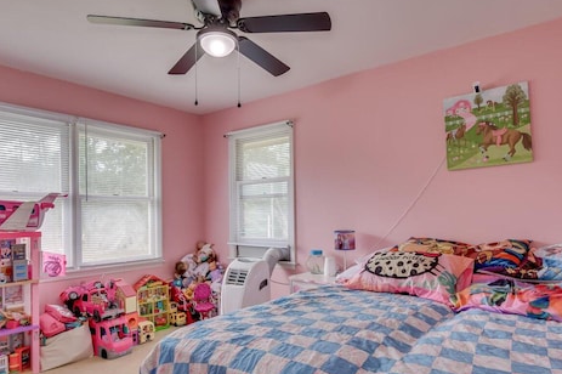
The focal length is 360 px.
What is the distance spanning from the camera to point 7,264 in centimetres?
298

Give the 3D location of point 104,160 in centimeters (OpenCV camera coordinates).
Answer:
(-184, -27, 388)

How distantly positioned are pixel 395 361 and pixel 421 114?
229 centimetres

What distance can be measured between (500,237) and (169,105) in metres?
3.73

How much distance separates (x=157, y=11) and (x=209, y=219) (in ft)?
8.93

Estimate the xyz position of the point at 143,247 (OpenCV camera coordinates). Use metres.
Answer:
(-1.56, 0.69, 4.15)

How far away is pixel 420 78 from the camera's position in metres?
3.03

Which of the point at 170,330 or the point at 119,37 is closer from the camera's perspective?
the point at 119,37

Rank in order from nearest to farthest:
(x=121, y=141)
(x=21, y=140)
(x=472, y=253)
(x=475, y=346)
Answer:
(x=475, y=346)
(x=472, y=253)
(x=21, y=140)
(x=121, y=141)

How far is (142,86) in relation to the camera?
149 inches

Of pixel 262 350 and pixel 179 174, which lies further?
pixel 179 174

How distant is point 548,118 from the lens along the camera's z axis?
243 centimetres

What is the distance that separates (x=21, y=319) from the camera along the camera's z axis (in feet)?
9.84

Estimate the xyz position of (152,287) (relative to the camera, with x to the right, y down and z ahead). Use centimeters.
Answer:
(-140, 110, 397)

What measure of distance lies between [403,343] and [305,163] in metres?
2.51

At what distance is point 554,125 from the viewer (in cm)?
241

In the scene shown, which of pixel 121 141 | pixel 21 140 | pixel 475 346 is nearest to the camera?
pixel 475 346

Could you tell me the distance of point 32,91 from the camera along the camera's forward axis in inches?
134

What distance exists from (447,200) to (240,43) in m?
1.97

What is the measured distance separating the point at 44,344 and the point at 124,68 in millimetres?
2454

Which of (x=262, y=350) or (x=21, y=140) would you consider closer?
(x=262, y=350)

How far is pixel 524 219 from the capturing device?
248cm

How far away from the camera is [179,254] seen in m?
4.42
